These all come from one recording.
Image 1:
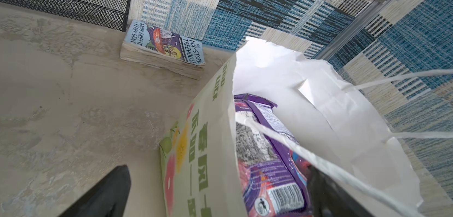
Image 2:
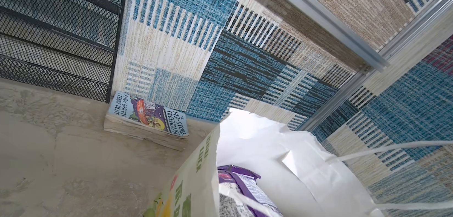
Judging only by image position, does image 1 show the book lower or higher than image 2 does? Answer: higher
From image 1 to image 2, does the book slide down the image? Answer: yes
